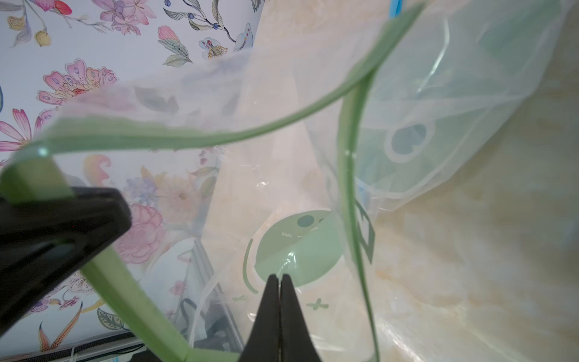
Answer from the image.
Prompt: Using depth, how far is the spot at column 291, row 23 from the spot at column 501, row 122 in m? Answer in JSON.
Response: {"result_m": 0.354}

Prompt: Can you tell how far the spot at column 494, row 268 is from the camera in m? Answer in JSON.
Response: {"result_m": 0.128}

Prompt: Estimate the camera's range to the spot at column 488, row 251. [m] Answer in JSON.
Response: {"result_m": 0.132}

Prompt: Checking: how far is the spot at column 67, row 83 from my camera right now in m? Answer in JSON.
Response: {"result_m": 0.390}

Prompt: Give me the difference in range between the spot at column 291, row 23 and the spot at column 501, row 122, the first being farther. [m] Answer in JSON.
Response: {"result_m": 0.239}

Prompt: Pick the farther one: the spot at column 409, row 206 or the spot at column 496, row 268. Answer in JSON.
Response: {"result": "spot at column 409, row 206"}

